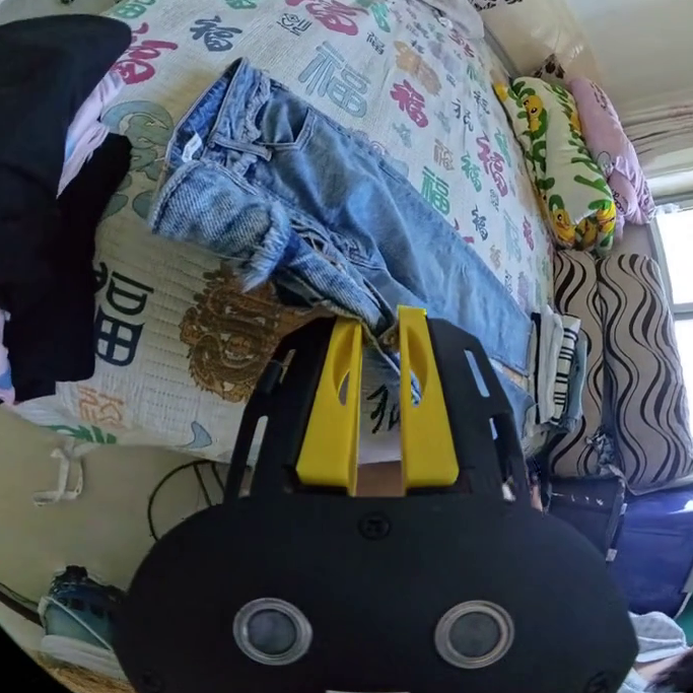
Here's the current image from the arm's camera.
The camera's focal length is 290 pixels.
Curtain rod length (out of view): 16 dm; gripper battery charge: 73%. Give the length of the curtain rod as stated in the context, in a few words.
16 dm
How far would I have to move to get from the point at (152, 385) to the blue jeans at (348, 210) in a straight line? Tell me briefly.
Looks like 275 millimeters.
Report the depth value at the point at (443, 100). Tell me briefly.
530 millimeters or so.
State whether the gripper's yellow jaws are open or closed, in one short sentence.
The gripper's jaws are slightly open.
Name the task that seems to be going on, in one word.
Folding
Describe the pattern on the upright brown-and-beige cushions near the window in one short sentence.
They have dark wavy stripes on a lighter background.
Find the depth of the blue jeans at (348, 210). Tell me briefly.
Somewhere near 300 millimeters.
